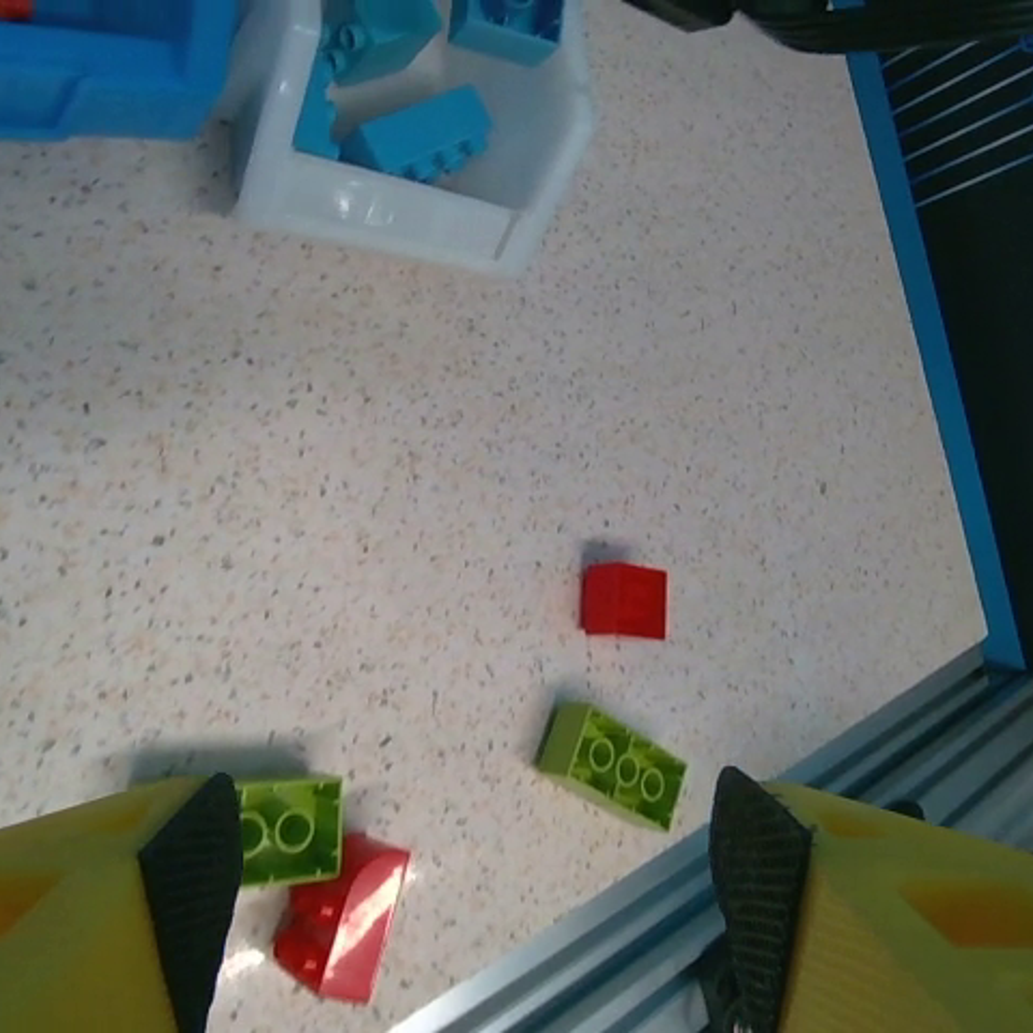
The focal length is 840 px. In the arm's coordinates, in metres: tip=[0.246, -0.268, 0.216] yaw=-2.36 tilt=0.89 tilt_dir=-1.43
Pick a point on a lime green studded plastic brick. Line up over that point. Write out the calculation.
Lime green studded plastic brick: pixel (592, 754)
Spot straight below the gripper: (85, 732)
Error right in the picture ≈ 0.197 m
Error up in the picture ≈ -0.013 m
Picture right, in the arm's axes = (cos(yaw), sin(yaw)) = (cos(-2.36), sin(-2.36)) = (-0.710, -0.704)
Picture up, in the arm's axes = (-sin(yaw), cos(yaw)) = (0.704, -0.710)
Move = error right * picture right + error up * picture up = 0.197 * (-0.710, -0.704) + (-0.013) * (0.704, -0.710) = (-0.149, -0.129) m
Target = tip + move = (0.246, -0.268) + (-0.149, -0.129) = (0.097, -0.397) m
Length of the move = sqrt((-0.149)^2 + (-0.129)^2) = 0.197 m
Lined up before the move (within 0.02 m)? 0.197 >= 0.02, so no
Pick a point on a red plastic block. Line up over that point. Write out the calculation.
Red plastic block: pixel (334, 926)
Spot straight below the gripper: (85, 732)
Error right in the picture ≈ 0.073 m
Error up in the picture ≈ -0.060 m
Picture right, in the arm's axes = (cos(yaw), sin(yaw)) = (cos(-2.36), sin(-2.36)) = (-0.710, -0.704)
Picture up, in the arm's axes = (-sin(yaw), cos(yaw)) = (0.704, -0.710)
Move = error right * picture right + error up * picture up = 0.073 * (-0.710, -0.704) + (-0.060) * (0.704, -0.710) = (-0.094, -0.009) m
Target = tip + move = (0.246, -0.268) + (-0.094, -0.009) = (0.152, -0.277) m
Length of the move = sqrt((-0.094)^2 + (-0.009)^2) = 0.094 m
Lined up before the move (within 0.02 m)? 0.094 >= 0.02, so no
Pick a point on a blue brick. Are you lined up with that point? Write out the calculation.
Blue brick: pixel (513, 31)
Spot straight below the gripper: (85, 732)
Error right in the picture ≈ 0.104 m
Error up in the picture ≈ 0.246 m
Picture right, in the arm's axes = (cos(yaw), sin(yaw)) = (cos(-2.36), sin(-2.36)) = (-0.710, -0.704)
Picture up, in the arm's axes = (-sin(yaw), cos(yaw)) = (0.704, -0.710)
Move = error right * picture right + error up * picture up = 0.104 * (-0.710, -0.704) + 0.246 * (0.704, -0.710) = (0.099, -0.248) m
Target = tip + move = (0.246, -0.268) + (0.099, -0.248) = (0.345, -0.516) m
Length of the move = sqrt(0.099^2 + (-0.248)^2) = 0.267 m
Lined up (within 0.02 m)? 0.267 >= 0.02, so no
